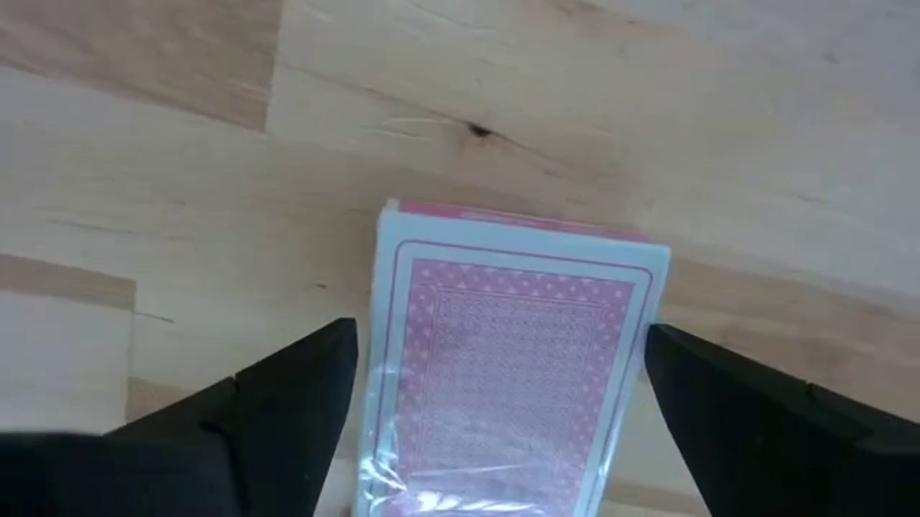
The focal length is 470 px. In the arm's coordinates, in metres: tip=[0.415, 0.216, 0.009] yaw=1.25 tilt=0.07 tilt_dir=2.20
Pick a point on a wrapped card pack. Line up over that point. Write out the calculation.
Wrapped card pack: at (506, 376)
Where the gripper would land: (506, 340)
Error right in the image ≈ 0.000 m
Error up in the image ≈ -0.009 m
Image right, in the arm's axes = (cos(yaw), sin(yaw)) = (cos(1.25), sin(1.25)) = (0.315, 0.949)
Image up, in the arm's axes = (-sin(yaw), cos(yaw)) = (-0.949, 0.315)
Move = error right × image right + error up × image up = 0.000 × (0.315, 0.949) + (-0.009) × (-0.949, 0.315) = (0.009, -0.003) m
Target = tip + move = (0.415, 0.216) + (0.009, -0.003) = (0.424, 0.213) m
Distance to move = √(0.009² + (-0.003)²) = 0.009 m
Lined up to begin with (within 0.02 m)? 0.009 < 0.02, so yes
